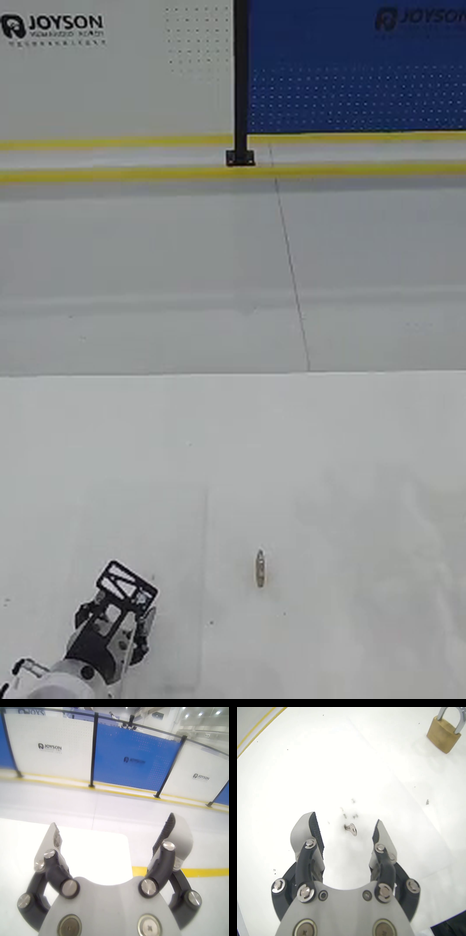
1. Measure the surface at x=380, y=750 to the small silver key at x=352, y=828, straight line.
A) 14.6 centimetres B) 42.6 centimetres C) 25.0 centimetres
A)
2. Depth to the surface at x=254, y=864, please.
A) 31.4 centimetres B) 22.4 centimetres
B)
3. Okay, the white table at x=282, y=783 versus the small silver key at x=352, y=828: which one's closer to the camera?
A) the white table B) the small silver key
B)
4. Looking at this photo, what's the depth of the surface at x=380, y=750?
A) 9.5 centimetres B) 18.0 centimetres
B)
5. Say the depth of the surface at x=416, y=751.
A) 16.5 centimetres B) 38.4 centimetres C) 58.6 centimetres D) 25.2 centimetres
A)
